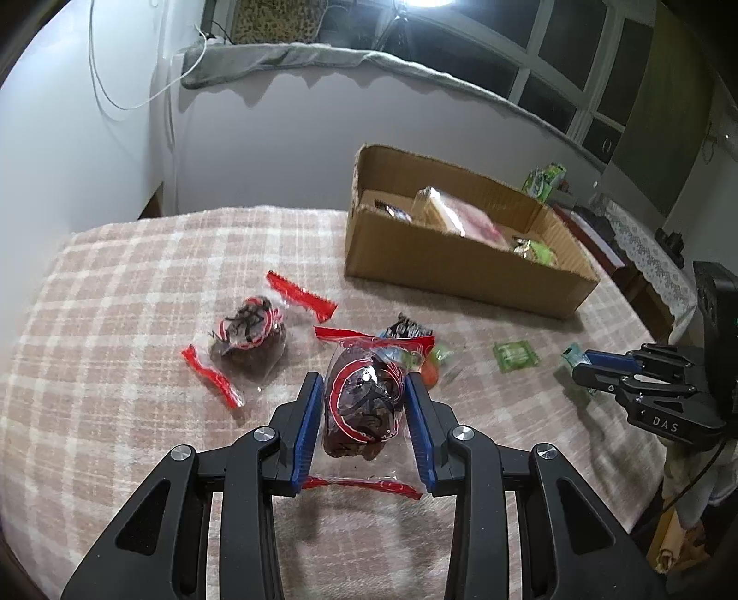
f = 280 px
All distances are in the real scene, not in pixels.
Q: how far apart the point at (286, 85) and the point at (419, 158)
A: roughly 41.5cm
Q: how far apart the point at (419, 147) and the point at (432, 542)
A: roughly 78.1cm
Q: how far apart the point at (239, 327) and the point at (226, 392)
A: roughly 3.6cm
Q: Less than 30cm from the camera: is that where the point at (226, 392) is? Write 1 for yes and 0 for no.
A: 1
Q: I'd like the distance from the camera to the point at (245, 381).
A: roughly 15.1cm
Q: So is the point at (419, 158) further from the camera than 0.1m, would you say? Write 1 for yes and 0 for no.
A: 1
